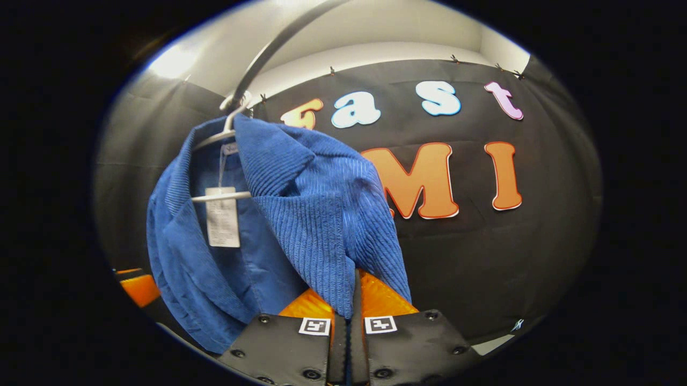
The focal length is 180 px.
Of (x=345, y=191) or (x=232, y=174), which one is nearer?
(x=345, y=191)

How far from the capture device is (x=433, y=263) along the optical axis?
0.57 meters

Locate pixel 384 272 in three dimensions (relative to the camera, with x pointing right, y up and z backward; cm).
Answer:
(3.3, -7.3, -13.1)

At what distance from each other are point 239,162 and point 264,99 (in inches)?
49.24

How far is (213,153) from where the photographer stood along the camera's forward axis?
7.83 inches

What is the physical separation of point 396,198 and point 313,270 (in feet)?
1.89

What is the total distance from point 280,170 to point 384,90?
0.79m

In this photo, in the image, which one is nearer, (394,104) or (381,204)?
(381,204)

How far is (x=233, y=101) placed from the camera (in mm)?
191

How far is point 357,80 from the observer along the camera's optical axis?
716mm

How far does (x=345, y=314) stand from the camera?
7.5 cm

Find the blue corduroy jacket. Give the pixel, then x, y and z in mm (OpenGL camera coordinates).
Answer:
[300, 214], at (-33, -15, -122)

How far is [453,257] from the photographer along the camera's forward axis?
1.757 ft

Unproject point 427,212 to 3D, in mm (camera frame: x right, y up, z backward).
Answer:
(307, -64, -585)

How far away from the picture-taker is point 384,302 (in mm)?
84

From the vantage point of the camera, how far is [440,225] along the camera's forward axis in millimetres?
567

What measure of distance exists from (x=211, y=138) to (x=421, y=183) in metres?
0.64

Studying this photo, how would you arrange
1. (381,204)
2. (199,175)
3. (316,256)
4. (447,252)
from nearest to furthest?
(316,256), (381,204), (199,175), (447,252)

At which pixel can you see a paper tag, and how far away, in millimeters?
(223, 217), 199 millimeters
